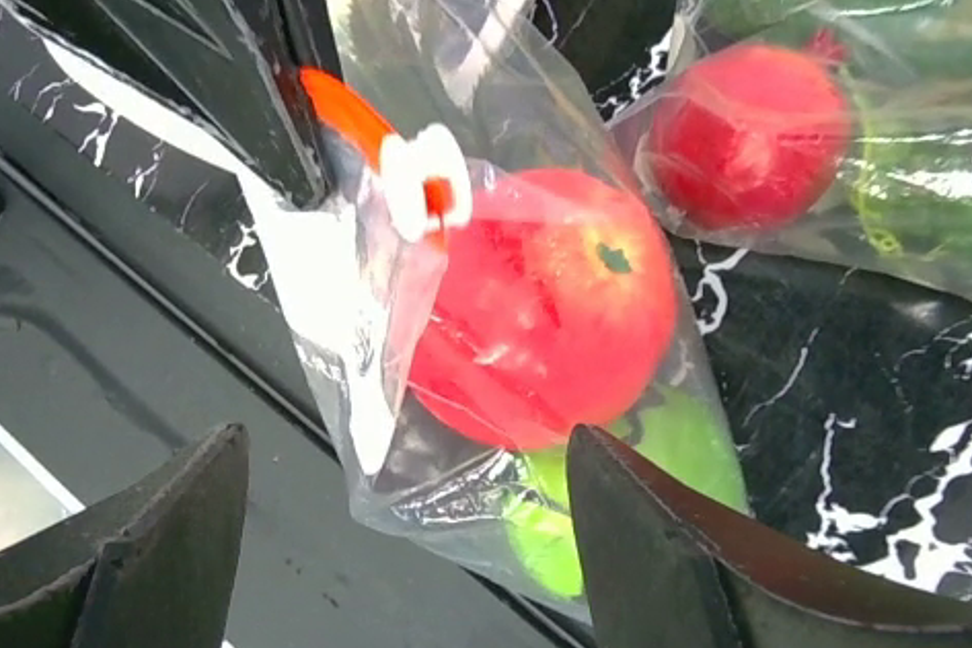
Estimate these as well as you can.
In this picture, the red round plastic fruit at pixel (541,309) is left of the gripper or right? Pretty sure it's right.
Depth of the red round plastic fruit at pixel (541,309) from the viewer? Roughly 0.208m from the viewpoint.
